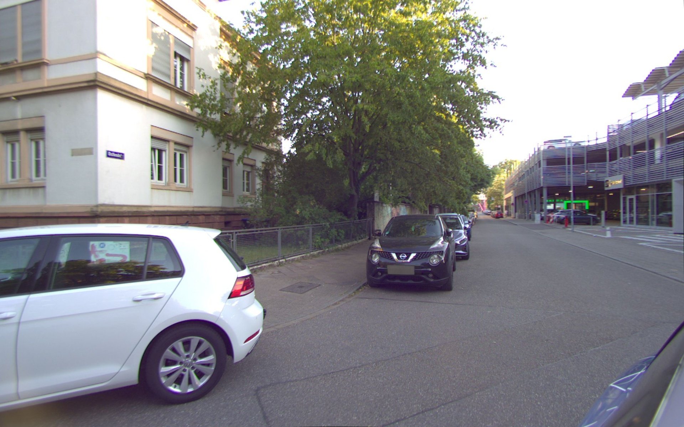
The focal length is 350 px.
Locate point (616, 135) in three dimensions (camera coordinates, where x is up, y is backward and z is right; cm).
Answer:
(601, -3000, 2367)

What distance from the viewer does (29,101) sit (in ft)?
34.7

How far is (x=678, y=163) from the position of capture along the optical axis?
72.3 ft

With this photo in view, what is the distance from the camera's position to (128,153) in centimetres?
1076

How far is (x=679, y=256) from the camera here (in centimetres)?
1171

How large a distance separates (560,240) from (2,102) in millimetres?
24587

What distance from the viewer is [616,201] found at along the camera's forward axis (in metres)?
67.2

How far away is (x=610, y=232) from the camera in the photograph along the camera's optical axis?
2322 centimetres

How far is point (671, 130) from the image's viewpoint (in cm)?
2503

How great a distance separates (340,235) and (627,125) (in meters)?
30.5

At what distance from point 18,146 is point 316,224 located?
9762 mm

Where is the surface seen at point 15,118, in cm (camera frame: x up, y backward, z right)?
(266, -1074, -977)

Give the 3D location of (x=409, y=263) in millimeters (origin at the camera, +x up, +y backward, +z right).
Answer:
(-991, -6730, 1378)

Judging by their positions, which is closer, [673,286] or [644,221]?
[673,286]

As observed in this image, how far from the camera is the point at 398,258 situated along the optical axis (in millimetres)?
6834

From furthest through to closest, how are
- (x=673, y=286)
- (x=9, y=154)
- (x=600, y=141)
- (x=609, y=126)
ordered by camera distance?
(x=600, y=141), (x=609, y=126), (x=9, y=154), (x=673, y=286)

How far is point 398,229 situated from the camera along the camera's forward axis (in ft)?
31.0

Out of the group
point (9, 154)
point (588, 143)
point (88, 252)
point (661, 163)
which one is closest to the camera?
point (88, 252)

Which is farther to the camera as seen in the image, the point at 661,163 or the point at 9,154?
the point at 661,163

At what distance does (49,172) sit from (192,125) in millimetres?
4704

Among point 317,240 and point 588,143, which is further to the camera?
point 588,143

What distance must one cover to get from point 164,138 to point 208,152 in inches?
84.2

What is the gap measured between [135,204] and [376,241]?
7.91m
